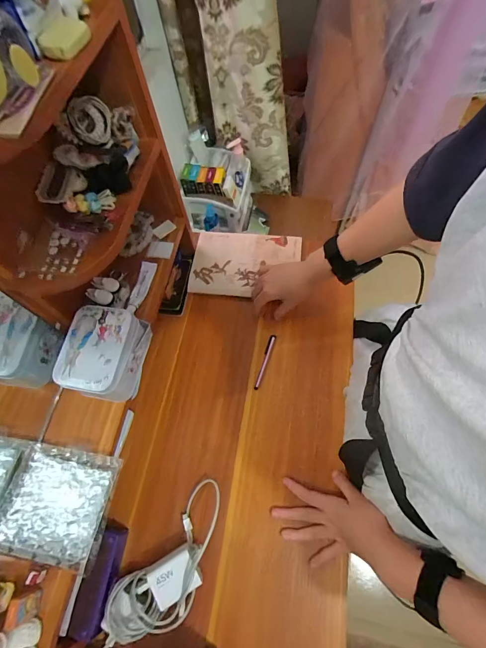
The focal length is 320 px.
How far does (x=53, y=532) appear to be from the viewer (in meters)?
0.34

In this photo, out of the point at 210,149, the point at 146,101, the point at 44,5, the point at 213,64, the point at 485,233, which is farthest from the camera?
the point at 210,149

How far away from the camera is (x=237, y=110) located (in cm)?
80.5

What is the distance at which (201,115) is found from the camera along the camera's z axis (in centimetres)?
92.1

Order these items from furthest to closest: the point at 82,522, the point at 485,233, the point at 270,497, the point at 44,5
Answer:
the point at 270,497 > the point at 82,522 > the point at 44,5 > the point at 485,233

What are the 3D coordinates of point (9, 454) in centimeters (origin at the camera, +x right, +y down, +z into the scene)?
(-28.2, 15.8, 38.8)

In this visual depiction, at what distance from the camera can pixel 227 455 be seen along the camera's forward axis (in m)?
0.49

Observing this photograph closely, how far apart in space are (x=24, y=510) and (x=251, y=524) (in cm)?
28.0

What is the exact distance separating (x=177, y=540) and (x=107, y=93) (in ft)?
2.02

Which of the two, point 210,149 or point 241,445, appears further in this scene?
point 210,149

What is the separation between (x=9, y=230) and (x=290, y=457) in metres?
0.47

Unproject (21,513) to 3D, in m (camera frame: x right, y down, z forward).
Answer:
(-0.241, 0.206, 0.349)

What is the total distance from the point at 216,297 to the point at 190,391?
0.18m

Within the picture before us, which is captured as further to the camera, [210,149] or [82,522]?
[210,149]

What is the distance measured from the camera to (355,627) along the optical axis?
38.19 inches

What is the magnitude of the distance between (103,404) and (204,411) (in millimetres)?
163

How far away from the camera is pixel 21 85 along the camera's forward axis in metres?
0.23

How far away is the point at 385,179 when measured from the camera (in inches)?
50.02

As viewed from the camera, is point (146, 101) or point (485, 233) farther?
point (146, 101)

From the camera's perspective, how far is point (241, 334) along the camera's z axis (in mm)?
588

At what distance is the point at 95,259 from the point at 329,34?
1115 mm

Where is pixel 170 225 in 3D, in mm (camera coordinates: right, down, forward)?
(-128, -174, 565)

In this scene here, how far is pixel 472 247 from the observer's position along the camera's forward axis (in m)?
0.23
